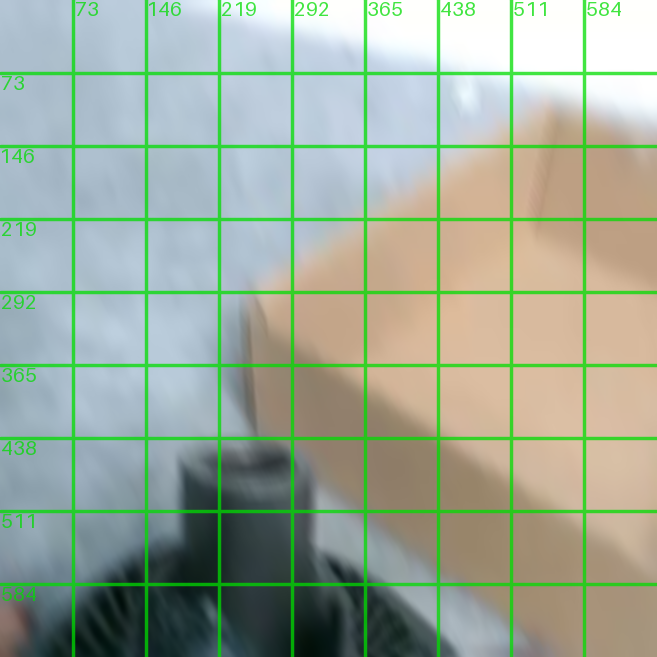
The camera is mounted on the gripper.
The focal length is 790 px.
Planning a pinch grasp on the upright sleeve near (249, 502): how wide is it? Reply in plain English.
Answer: The physical width of the upright sleeve near (249, 502) comes out to 16 mm.
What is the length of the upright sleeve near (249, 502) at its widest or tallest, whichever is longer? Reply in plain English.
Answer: In the real world, the longest dimension of the upright sleeve near (249, 502) is about 31 mm.
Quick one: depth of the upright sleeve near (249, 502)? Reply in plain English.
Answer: From where the picture was taken, the upright sleeve near (249, 502) is about 109 mm away.
